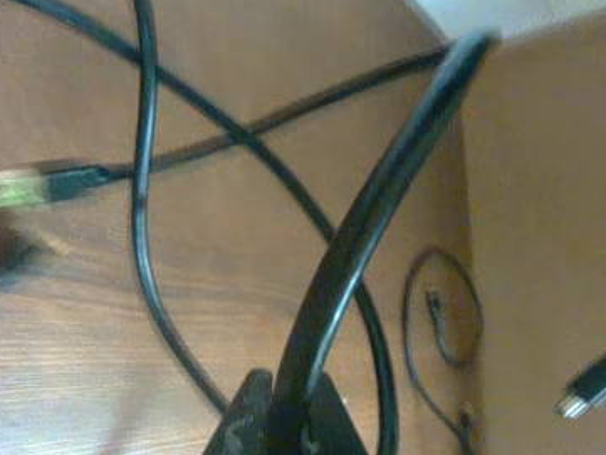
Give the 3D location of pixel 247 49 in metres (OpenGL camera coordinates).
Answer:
(-0.041, 0.131, -0.397)

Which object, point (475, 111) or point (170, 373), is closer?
point (170, 373)

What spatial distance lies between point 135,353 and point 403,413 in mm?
327

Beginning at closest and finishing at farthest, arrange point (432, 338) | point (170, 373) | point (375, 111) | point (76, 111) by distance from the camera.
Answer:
point (76, 111), point (170, 373), point (375, 111), point (432, 338)

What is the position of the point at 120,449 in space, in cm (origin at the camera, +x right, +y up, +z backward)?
(-9.3, -11.2, -27.8)

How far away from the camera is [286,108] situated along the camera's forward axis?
0.429 metres

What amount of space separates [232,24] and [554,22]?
1.940 ft

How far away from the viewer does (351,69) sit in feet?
1.727

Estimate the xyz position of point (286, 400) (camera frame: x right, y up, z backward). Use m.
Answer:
(-0.002, -0.025, -0.080)

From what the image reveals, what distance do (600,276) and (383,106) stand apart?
0.374 metres

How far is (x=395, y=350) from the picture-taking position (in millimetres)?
533

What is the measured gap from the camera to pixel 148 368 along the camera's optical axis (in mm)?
297

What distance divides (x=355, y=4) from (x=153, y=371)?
0.419 meters

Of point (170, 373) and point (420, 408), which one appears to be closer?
point (170, 373)

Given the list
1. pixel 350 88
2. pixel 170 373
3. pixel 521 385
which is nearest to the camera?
pixel 170 373

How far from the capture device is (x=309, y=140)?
1.477 feet

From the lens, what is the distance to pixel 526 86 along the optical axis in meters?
0.800

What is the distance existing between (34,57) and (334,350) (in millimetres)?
301

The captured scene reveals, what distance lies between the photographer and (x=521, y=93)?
2.635 ft

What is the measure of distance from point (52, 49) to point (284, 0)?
228 mm

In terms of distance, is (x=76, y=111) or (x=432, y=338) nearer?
(x=76, y=111)

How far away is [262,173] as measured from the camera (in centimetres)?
39.5

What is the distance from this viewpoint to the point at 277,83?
424 mm
